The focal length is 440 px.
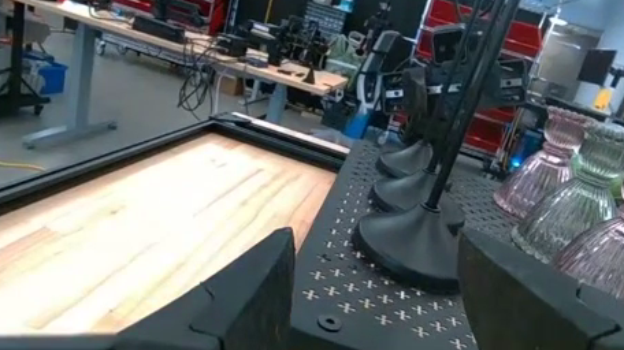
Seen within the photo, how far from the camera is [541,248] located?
28.5cm

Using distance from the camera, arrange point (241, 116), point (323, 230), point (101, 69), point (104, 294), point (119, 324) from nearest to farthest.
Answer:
point (323, 230) → point (119, 324) → point (104, 294) → point (241, 116) → point (101, 69)

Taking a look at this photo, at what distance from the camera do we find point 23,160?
238.6 cm

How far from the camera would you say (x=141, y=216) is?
47.6 cm

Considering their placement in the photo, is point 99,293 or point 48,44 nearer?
point 99,293

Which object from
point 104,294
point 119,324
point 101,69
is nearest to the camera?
point 119,324

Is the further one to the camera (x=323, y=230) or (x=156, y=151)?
(x=156, y=151)

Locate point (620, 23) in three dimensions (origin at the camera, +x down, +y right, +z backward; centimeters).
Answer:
(-141.3, 288.1, -393.3)

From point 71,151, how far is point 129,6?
3.080ft

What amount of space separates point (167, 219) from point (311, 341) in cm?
36.1

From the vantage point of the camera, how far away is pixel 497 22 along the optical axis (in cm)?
24.9

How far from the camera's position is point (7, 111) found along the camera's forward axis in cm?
283.9

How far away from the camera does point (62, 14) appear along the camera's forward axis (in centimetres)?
221.2

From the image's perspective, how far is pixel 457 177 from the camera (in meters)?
0.419

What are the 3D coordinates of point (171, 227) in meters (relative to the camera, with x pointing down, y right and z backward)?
(0.055, -0.145, -0.471)

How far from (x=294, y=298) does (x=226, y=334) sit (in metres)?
0.117

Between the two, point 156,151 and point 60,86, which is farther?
point 60,86

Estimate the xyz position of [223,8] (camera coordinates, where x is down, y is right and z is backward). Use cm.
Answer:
(-173.3, -91.4, -467.4)

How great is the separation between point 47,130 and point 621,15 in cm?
477.3

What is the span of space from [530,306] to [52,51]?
3.998 metres

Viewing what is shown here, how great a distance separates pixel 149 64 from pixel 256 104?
6.356ft

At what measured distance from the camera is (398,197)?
0.294 m

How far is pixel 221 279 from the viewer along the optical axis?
7.9 centimetres
